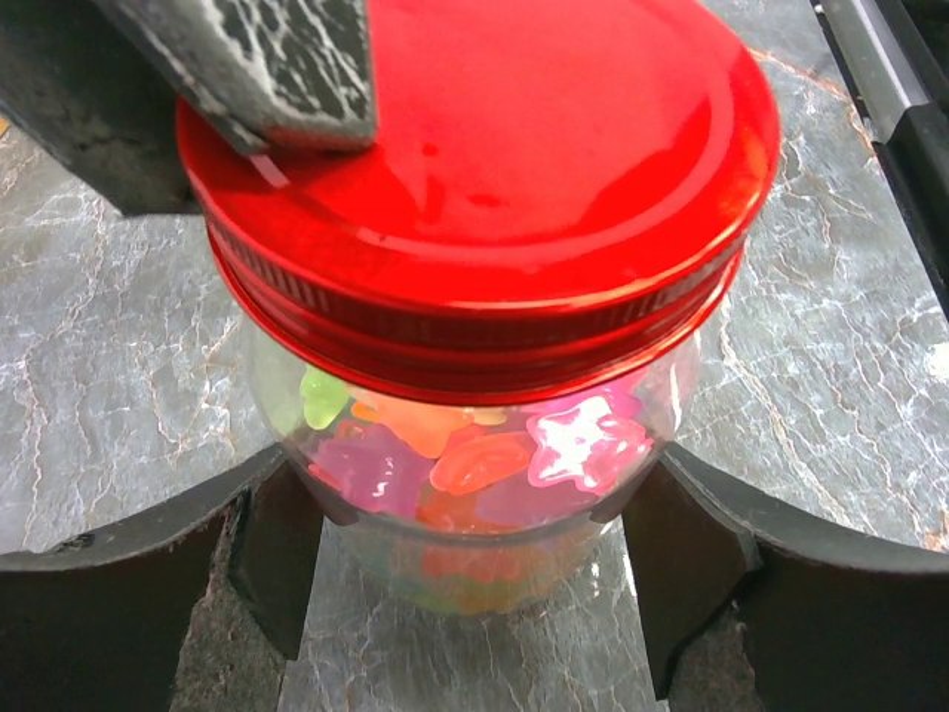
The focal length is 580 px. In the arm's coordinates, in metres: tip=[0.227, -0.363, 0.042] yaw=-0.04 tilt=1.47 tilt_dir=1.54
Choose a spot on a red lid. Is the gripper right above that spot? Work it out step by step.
Red lid: pixel (536, 230)
Where the gripper would land: (476, 430)
Offset right in the picture: about 0.017 m
Offset up in the picture: about -0.030 m (measured parallel to the ground, though from here the point appears above the landing spot)
Picture right, in the arm's axes = (cos(yaw), sin(yaw)) = (cos(-0.04), sin(-0.04)) = (0.999, -0.040)
Picture up, in the arm's axes = (-sin(yaw), cos(yaw)) = (0.040, 0.999)
Move = offset right * picture right + offset up * picture up = 0.017 * (0.999, -0.040) + (-0.030) * (0.040, 0.999) = (0.016, -0.031) m
Goal = tip + move = (0.227, -0.363) + (0.016, -0.031) = (0.243, -0.394) m
Distance to move = sqrt(0.016^2 + (-0.031)^2) = 0.035 m
Lined up (within 0.02 m)? 0.035 >= 0.02, so no
